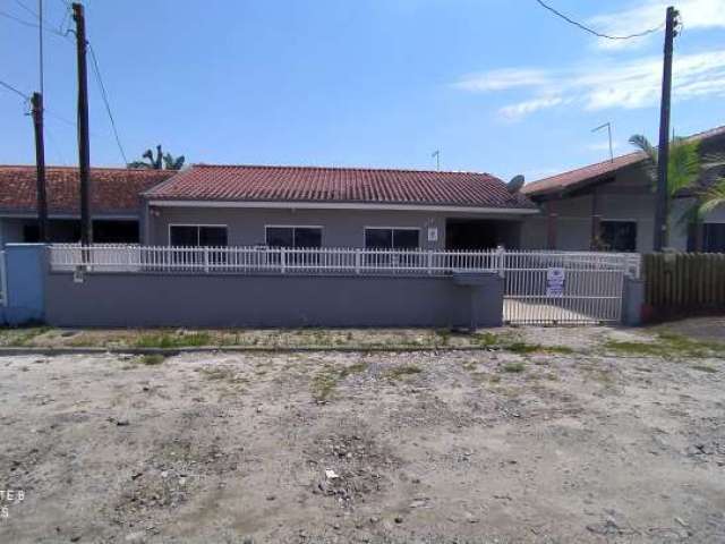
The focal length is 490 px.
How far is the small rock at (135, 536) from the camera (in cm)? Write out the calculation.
Edges: (124, 537), (146, 537)
Actual size ~ 13.4 cm
Size in the image = 146 - 124 = 22 px
Distance = focal length * actual size / size in the image = 490 * 13.4 / 22 = 298.5 cm
